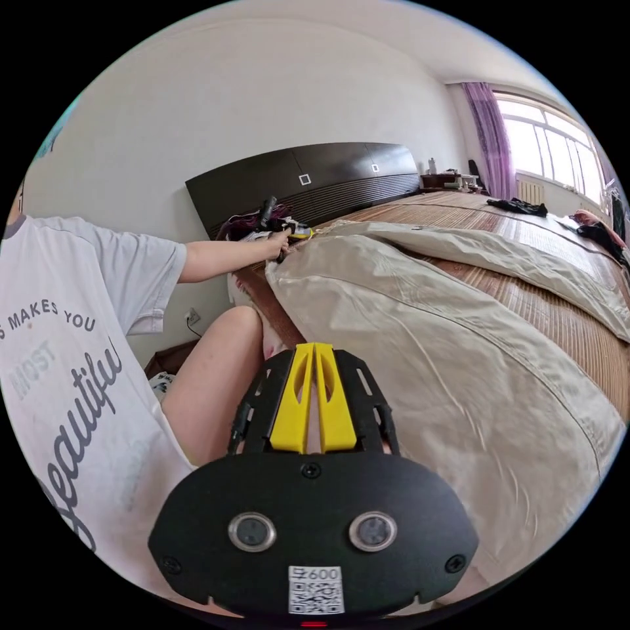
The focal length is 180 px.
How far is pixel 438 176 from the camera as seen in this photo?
1350 millimetres

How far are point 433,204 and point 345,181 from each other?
720 millimetres

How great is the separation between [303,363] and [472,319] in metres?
0.243

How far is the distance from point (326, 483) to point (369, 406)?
1.49 inches

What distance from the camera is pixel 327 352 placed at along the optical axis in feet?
0.349

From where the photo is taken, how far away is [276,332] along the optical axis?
0.335 meters

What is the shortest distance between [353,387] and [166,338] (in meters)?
1.635

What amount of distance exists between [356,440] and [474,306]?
10.84 inches

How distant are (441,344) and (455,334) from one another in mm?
26

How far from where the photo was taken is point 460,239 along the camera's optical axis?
1.087 ft

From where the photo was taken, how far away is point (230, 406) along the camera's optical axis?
0.288 meters

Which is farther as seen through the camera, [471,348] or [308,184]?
[308,184]

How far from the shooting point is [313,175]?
1.075 meters

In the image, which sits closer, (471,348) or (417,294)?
(471,348)

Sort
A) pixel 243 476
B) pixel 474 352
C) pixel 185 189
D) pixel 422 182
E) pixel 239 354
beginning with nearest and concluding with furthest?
pixel 243 476 → pixel 474 352 → pixel 239 354 → pixel 185 189 → pixel 422 182

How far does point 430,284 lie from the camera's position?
267 millimetres

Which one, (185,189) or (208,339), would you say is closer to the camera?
(208,339)

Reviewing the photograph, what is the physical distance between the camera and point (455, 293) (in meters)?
0.238

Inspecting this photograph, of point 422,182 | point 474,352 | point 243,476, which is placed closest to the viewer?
point 243,476

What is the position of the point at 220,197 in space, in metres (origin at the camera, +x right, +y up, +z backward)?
(-0.580, 0.776, -0.901)

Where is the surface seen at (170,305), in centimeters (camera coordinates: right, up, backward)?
(-108.2, 13.0, -114.1)

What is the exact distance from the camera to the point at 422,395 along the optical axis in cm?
16.0

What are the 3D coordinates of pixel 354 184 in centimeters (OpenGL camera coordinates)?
(32.1, 110.4, -121.0)
